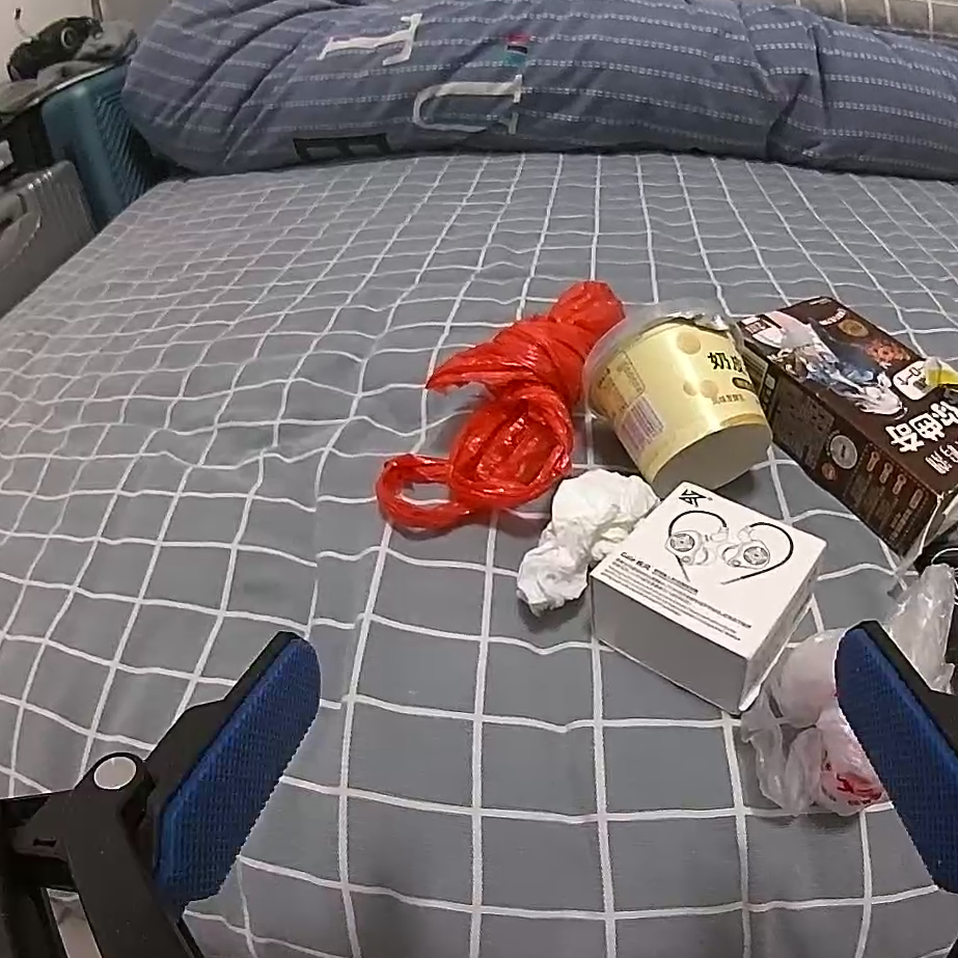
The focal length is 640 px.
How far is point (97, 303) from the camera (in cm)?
53.9
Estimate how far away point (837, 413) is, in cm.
29.2
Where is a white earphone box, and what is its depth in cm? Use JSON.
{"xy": [706, 586], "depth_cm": 23.1}
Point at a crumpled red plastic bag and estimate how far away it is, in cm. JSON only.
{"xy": [513, 432], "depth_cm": 31.0}
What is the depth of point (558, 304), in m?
0.372
